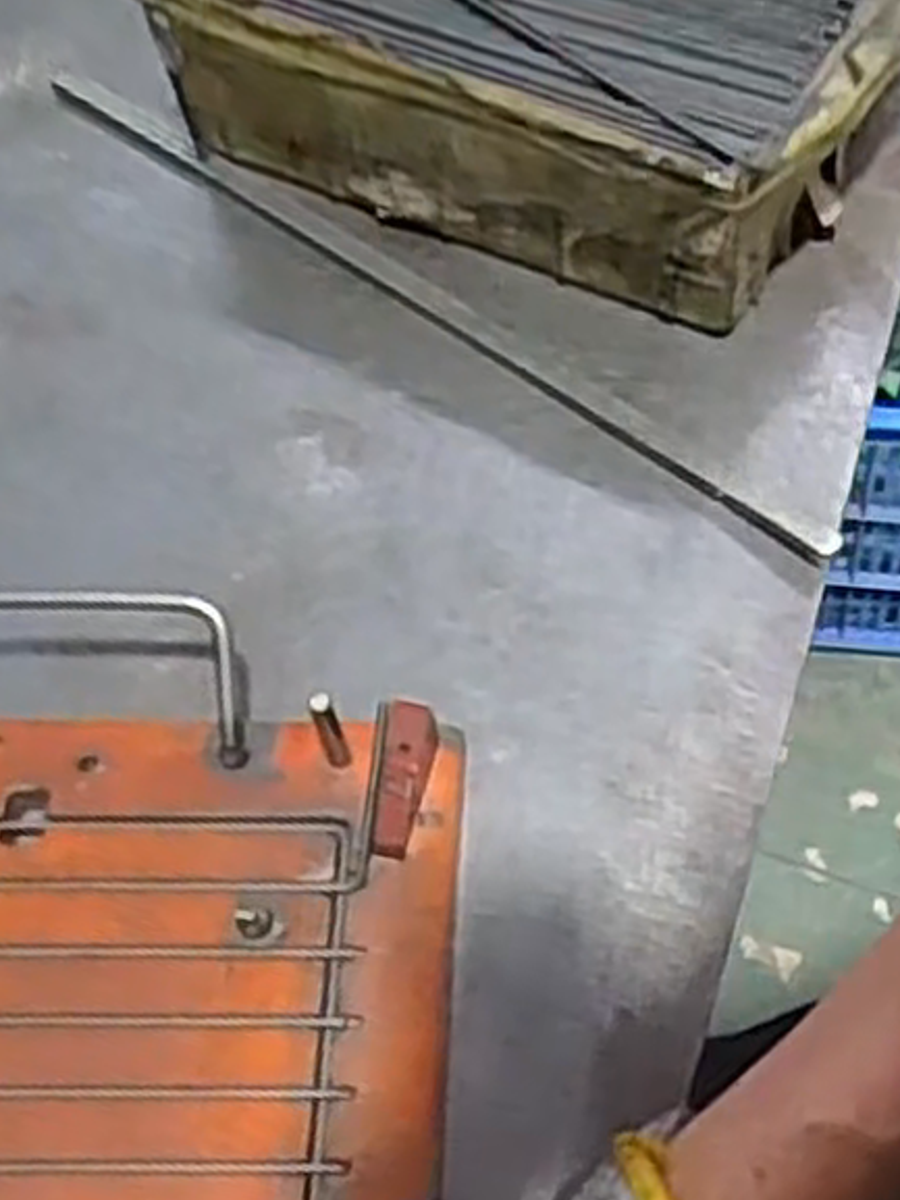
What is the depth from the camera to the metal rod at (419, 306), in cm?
55.9
